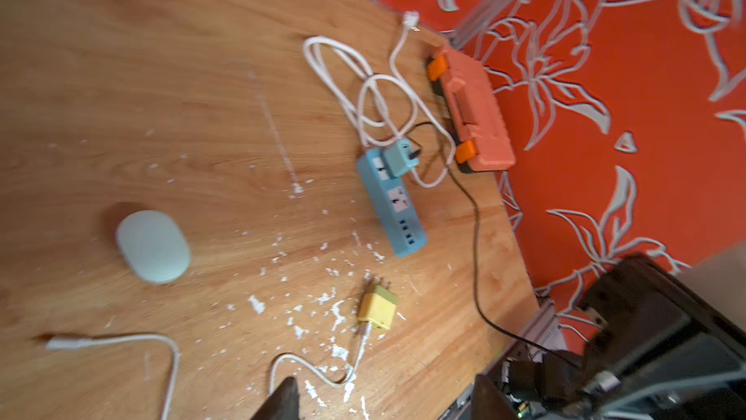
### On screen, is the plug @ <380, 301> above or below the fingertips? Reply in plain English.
The plug @ <380, 301> appears above the fingertips in the shot.

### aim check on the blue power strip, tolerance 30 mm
No

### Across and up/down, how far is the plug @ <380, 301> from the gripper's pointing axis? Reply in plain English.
Go 4 mm left and 147 mm down.

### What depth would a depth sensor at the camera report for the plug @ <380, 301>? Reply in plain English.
Close to 356 mm.

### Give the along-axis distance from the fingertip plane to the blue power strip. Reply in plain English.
Around 321 mm forward.

